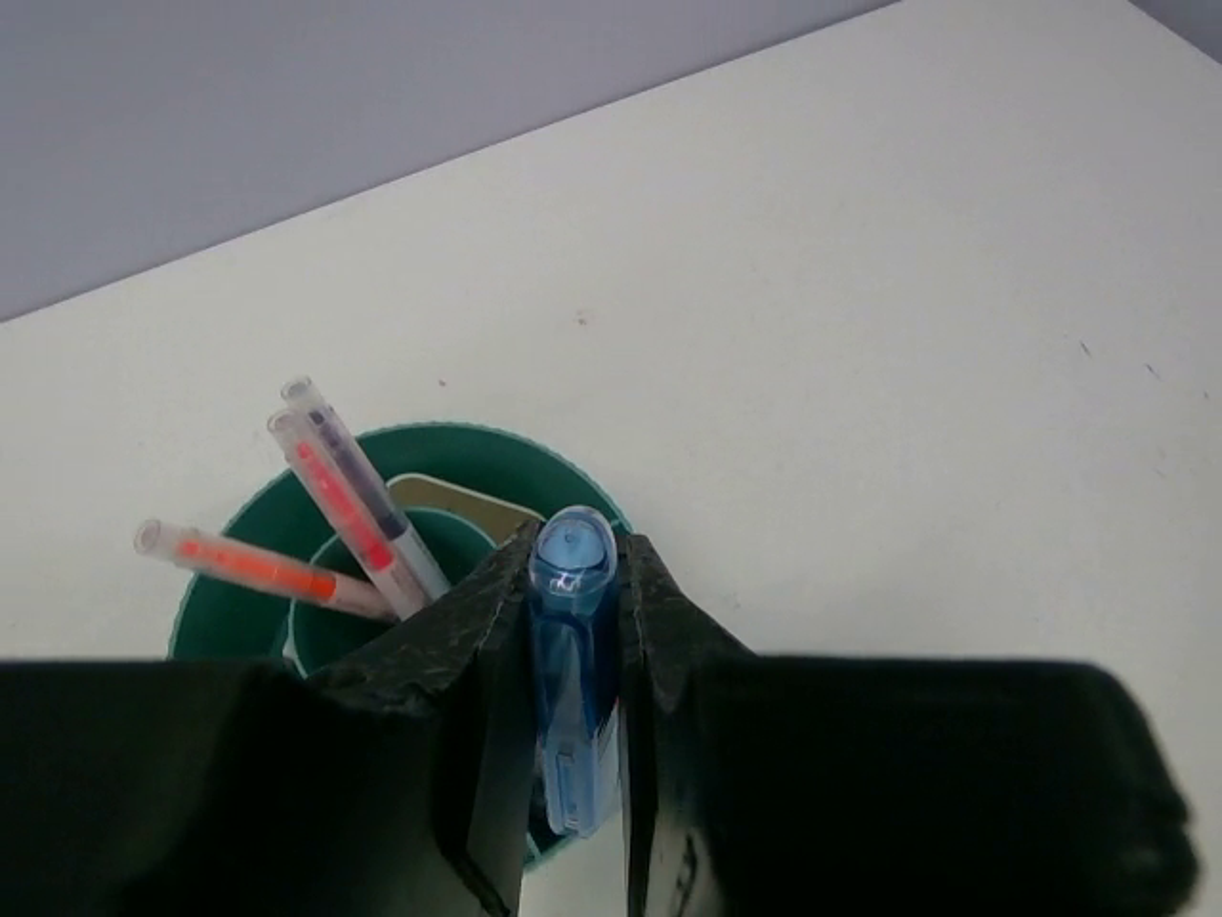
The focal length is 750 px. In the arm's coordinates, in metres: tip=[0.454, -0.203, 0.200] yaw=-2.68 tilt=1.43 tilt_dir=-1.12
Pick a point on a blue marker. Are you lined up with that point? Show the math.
Blue marker: pixel (575, 587)
Where the gripper would land if it went straight down: (573, 737)
Error right in the image ≈ 0.000 m
Error up in the image ≈ -0.021 m, after correcting for the viewing angle (in raw pixels, the point is above the landing spot)
Image right, in the arm's axes = (cos(yaw), sin(yaw)) = (cos(-2.68), sin(-2.68)) = (-0.895, -0.445)
Image up, in the arm's axes = (-sin(yaw), cos(yaw)) = (0.445, -0.895)
Move = error right · image right + error up · image up = 0.000 · (-0.895, -0.445) + (-0.021) · (0.445, -0.895) = (-0.009, 0.019) m
Target = tip + move = (0.454, -0.203) + (-0.009, 0.019) = (0.445, -0.184) m
Length of the move = √((-0.009)² + 0.019²) = 0.021 m
Lined up (within 0.02 m)? 0.021 ≥ 0.02, so no
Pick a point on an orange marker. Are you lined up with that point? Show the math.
Orange marker: pixel (214, 554)
Where the gripper would land if it went straight down: (573, 737)
Error right in the image ≈ -0.086 m
Error up in the image ≈ 0.009 m
Image right, in the arm's axes = (cos(yaw), sin(yaw)) = (cos(-2.68), sin(-2.68)) = (-0.895, -0.445)
Image up, in the arm's axes = (-sin(yaw), cos(yaw)) = (0.445, -0.895)
Move = error right · image right + error up · image up = -0.086 · (-0.895, -0.445) + 0.009 · (0.445, -0.895) = (0.081, 0.030) m
Target = tip + move = (0.454, -0.203) + (0.081, 0.030) = (0.535, -0.173) m
Length of the move = √(0.081² + 0.030²) = 0.086 m
Lined up (within 0.02 m)? 0.086 ≥ 0.02, so no
